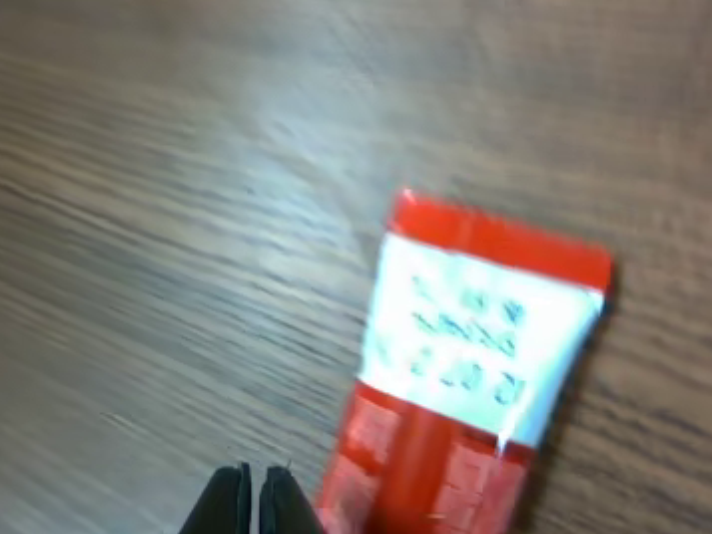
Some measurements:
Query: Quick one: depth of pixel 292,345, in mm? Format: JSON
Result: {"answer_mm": 124}
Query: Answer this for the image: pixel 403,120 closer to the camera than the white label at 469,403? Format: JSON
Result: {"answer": false}
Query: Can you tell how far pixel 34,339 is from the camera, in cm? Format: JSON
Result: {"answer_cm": 14.6}
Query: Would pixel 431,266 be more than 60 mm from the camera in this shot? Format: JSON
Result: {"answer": true}
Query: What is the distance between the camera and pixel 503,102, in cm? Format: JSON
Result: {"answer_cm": 11.8}
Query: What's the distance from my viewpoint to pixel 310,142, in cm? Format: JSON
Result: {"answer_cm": 13.0}
